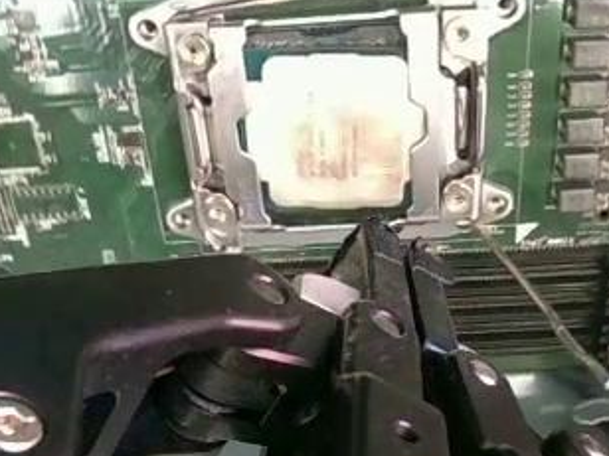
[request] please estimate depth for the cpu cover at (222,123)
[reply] Approx. 218 mm.
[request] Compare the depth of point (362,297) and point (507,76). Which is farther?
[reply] Point (507,76).
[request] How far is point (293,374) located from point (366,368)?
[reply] Approx. 11 mm.
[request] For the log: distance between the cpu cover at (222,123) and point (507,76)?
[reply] Approx. 78 mm.
